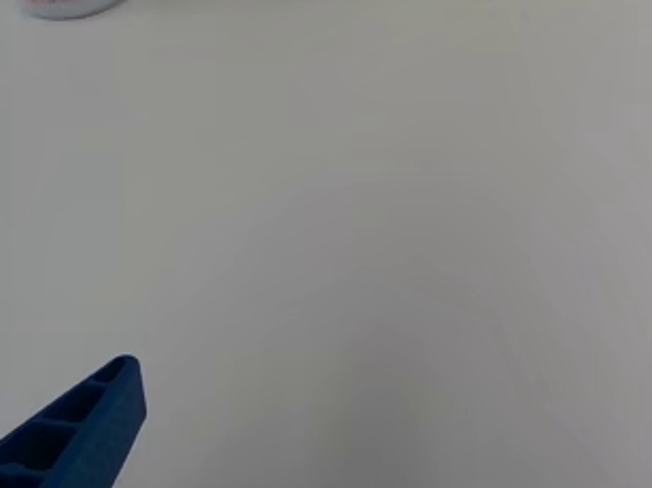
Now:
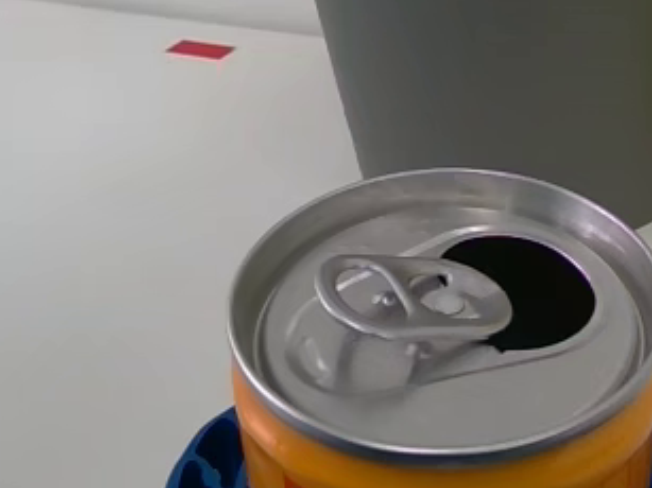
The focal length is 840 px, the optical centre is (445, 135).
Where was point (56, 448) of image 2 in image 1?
out of view
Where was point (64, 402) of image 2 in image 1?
out of view
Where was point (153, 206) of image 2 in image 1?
out of view
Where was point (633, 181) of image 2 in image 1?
out of view
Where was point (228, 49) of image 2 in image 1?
out of view
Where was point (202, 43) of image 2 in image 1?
out of view
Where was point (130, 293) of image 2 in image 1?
out of view
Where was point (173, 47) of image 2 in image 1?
out of view
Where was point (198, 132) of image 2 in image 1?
out of view
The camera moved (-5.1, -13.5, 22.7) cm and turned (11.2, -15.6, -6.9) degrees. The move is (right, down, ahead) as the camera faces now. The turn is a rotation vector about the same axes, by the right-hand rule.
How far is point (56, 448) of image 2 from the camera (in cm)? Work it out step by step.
Match in image 1: out of view, so can't triangulate
Depth by eye ≈ 25.5 cm
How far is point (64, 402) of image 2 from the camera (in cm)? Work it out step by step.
Match in image 1: out of view, so can't triangulate
Depth by eye ≈ 27.2 cm
